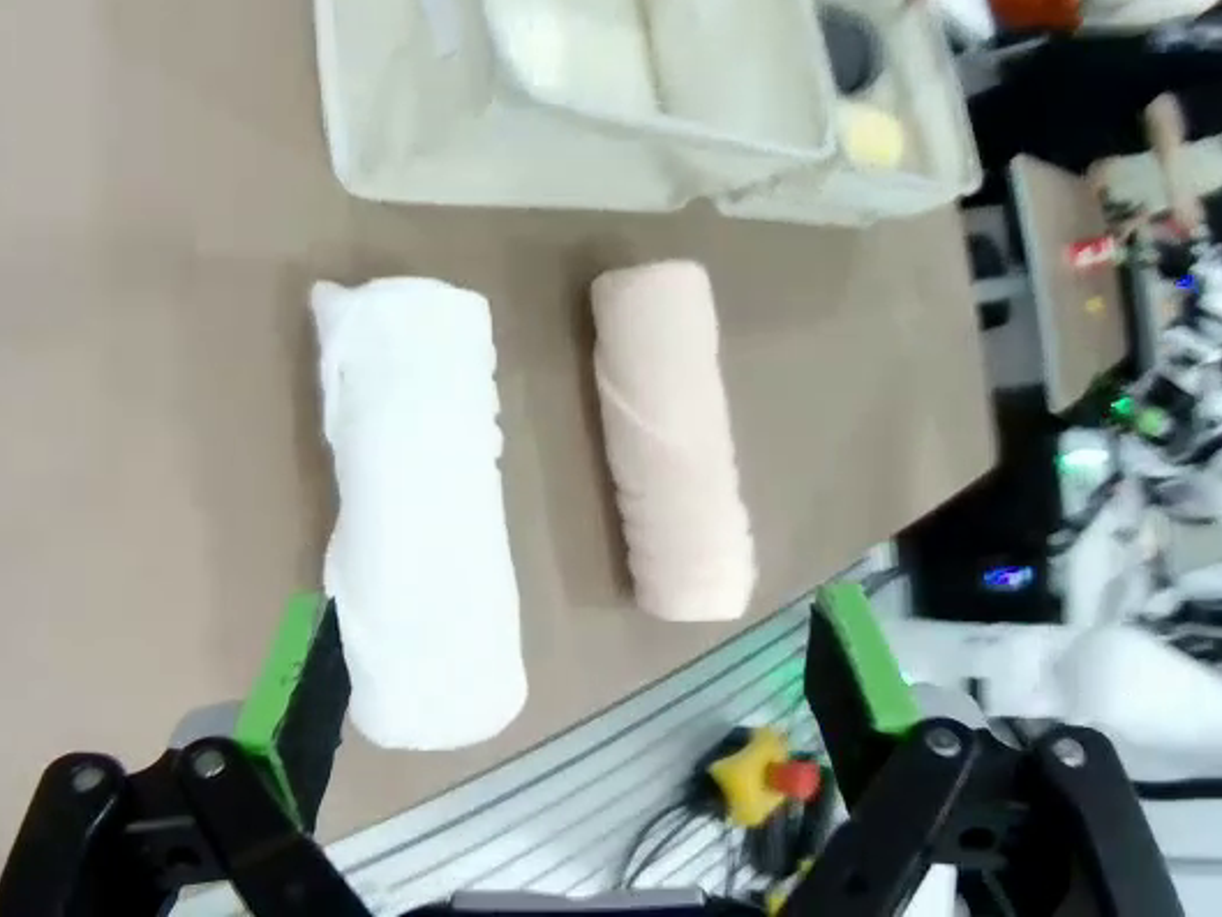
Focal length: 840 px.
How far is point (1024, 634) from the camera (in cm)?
82.3
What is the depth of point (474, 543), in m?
0.36
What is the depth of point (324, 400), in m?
0.35
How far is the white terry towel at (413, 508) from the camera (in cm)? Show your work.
Actual span ≈ 20.2 cm
Edges: (392, 280), (436, 750)
Span in pixels = sqrt((436 - 392)^2 + (750 - 280)^2) = 472 px
Distance from the camera = focal length * actual span / span in pixels = 840 * 20.2 / 472 = 35.9 cm
